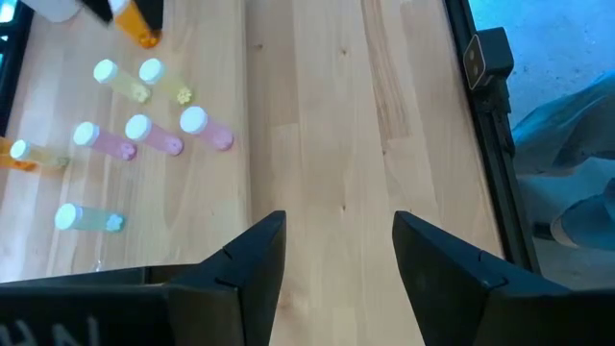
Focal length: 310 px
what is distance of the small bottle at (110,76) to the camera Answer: 13.6 inches.
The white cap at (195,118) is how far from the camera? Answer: 11.6 inches.
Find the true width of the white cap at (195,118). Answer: 1.1 inches.
